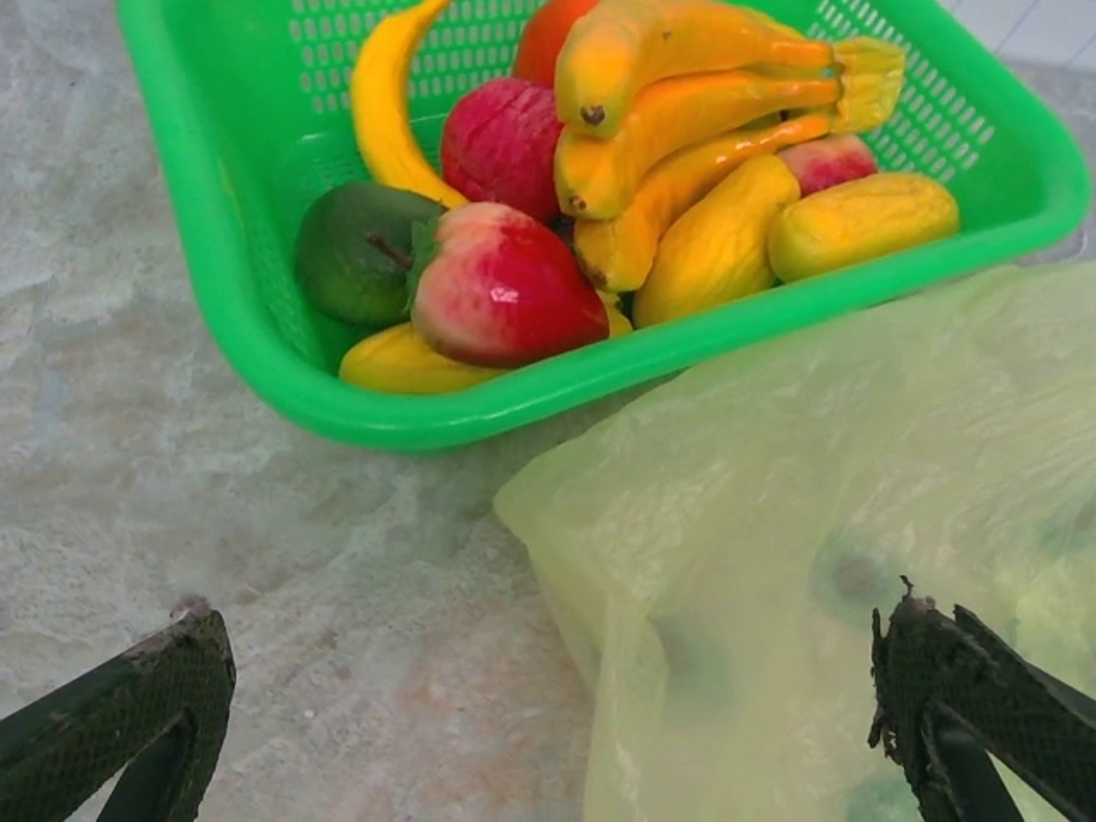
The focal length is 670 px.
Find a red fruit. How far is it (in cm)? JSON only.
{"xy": [504, 298], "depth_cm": 21.9}
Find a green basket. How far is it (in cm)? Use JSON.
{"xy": [245, 77], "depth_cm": 30.3}
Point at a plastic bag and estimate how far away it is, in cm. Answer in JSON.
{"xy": [716, 538], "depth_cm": 28.2}
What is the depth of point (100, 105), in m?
0.351
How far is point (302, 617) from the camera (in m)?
0.247
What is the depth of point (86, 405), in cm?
27.2
